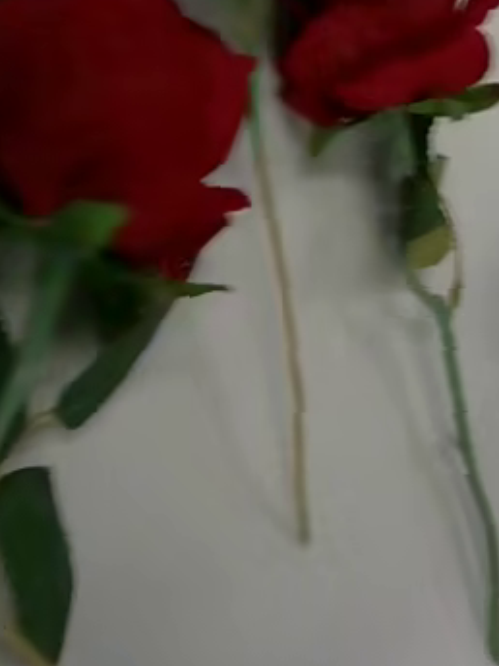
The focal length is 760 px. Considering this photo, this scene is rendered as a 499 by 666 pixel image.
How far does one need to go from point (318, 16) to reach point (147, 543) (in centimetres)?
18.0

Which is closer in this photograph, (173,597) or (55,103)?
(55,103)

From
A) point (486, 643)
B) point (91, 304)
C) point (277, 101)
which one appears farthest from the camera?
point (486, 643)

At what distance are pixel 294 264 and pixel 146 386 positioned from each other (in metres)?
0.074

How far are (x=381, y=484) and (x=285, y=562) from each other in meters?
0.053

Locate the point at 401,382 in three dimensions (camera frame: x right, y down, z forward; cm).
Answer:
(6.3, 2.0, 31.6)

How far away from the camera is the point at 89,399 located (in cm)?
22.1

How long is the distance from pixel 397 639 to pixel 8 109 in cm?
24.8

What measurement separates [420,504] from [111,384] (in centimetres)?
15.8

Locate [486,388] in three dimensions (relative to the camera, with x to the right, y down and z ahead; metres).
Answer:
(0.110, 0.025, 0.350)

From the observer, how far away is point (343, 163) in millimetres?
297

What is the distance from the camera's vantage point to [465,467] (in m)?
0.338

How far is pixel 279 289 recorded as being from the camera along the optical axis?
0.912 feet

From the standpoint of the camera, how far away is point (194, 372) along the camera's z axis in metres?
0.256

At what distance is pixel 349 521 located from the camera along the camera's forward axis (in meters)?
0.298

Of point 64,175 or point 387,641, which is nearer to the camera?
point 64,175

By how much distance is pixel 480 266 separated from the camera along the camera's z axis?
0.349 meters

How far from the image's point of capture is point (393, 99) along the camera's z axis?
251 millimetres

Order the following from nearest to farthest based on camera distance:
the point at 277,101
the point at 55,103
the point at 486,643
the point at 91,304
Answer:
the point at 55,103
the point at 91,304
the point at 277,101
the point at 486,643

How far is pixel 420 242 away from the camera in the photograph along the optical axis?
286 millimetres

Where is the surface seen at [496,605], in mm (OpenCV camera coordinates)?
(110, 120, 346)

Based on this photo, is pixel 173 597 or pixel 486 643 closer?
pixel 173 597

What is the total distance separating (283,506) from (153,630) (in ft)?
0.193
